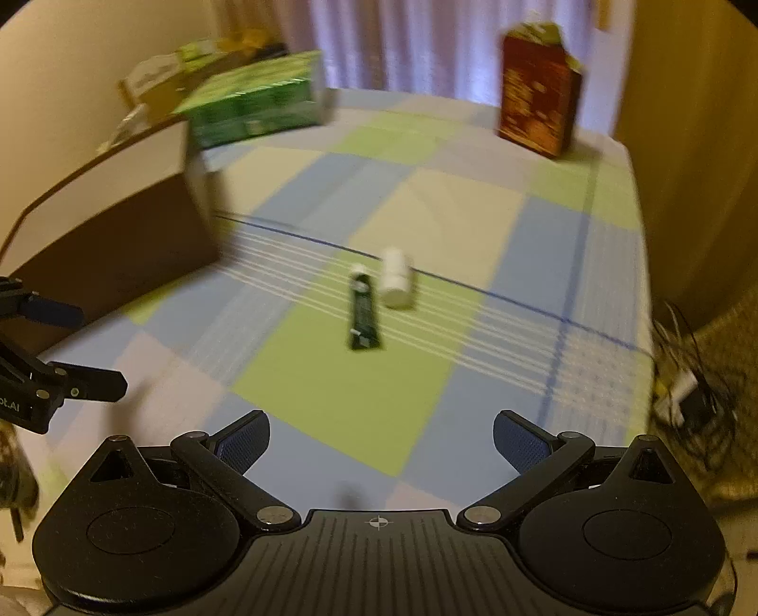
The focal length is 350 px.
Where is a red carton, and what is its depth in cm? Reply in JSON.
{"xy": [537, 89], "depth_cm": 35.4}
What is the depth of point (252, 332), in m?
0.30
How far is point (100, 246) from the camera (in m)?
0.28
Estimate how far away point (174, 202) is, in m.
0.29
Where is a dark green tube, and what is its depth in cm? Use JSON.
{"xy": [364, 310], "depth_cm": 29.0}
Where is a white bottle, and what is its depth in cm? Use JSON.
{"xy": [397, 276], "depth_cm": 29.1}
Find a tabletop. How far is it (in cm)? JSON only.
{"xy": [331, 393], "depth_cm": 25.9}
